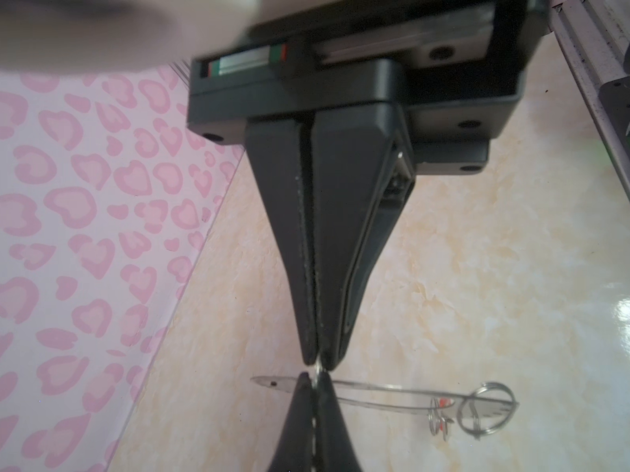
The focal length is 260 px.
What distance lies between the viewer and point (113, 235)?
0.52 meters

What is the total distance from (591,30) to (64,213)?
0.89 metres

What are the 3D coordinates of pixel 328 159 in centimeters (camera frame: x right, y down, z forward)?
(0.3, -1.9, 6.9)

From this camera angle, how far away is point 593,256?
0.882 ft

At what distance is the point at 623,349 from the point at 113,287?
0.71 m

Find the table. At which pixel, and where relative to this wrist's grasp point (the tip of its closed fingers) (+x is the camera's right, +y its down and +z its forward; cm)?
(204,346), offset (-19.6, 13.5, 37.9)

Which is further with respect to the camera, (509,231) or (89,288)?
(89,288)

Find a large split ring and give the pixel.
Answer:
(484, 408)

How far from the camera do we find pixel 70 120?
1.562ft

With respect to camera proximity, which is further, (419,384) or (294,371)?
(294,371)

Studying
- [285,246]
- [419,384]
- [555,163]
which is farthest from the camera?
[555,163]

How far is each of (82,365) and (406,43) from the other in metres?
0.64

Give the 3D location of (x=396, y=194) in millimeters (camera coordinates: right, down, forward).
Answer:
(31, -15, 103)

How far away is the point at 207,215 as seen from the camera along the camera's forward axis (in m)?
0.70

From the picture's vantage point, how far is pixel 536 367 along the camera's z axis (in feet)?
0.82

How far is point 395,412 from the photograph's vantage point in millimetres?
286

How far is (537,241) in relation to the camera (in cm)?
30.0

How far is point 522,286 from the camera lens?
0.937 feet

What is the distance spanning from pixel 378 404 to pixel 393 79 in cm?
31.6
